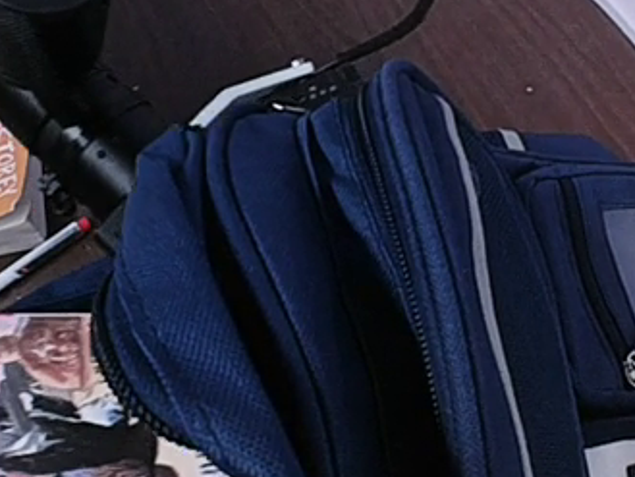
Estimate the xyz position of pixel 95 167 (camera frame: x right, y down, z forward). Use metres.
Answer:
(-0.096, -0.030, 0.272)

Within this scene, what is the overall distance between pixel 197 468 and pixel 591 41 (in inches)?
18.59

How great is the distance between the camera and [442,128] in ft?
0.481

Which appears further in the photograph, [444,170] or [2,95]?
[2,95]

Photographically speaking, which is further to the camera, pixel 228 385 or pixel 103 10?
pixel 103 10

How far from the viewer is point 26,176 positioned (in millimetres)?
387

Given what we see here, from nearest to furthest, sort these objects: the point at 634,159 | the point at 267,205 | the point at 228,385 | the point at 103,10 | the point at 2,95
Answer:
the point at 228,385
the point at 267,205
the point at 103,10
the point at 2,95
the point at 634,159

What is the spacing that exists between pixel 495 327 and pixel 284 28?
0.415 m

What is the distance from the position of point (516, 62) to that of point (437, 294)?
1.434 ft

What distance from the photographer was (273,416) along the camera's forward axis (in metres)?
0.092

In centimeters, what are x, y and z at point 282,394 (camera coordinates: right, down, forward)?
(-0.5, 2.5, 10.1)

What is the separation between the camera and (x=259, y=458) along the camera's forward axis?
0.086 m

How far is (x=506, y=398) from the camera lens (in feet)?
0.389

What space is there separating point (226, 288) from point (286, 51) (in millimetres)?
405

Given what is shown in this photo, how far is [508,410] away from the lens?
117 mm

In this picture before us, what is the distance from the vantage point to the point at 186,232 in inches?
4.44

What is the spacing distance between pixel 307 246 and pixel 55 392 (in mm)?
219

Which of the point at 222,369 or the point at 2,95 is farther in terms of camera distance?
the point at 2,95

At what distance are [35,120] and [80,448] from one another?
15.2 cm

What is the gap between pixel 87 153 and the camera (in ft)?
0.892

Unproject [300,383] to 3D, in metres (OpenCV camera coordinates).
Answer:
(-0.003, 0.023, 0.102)

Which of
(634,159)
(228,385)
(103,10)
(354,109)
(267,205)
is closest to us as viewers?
(228,385)

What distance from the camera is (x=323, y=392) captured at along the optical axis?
102 mm
